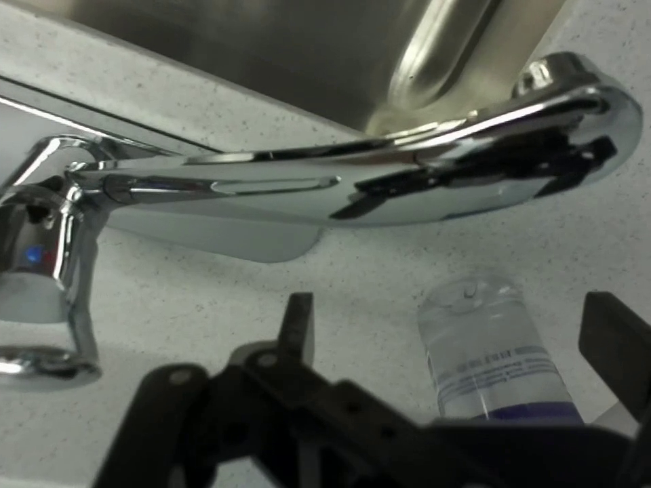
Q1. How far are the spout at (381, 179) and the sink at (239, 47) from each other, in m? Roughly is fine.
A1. Close to 0.29 metres.

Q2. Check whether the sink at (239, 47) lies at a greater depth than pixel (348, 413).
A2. yes

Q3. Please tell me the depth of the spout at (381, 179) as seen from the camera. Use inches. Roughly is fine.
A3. I'd estimate 5 inches.

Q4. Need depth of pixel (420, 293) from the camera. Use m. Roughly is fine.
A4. Pixel (420, 293) sits about 0.34 metres away.

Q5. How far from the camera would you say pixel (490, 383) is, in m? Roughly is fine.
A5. It's roughly 0.30 metres from the lens.

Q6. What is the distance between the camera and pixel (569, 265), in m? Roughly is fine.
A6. Approximately 0.32 metres.

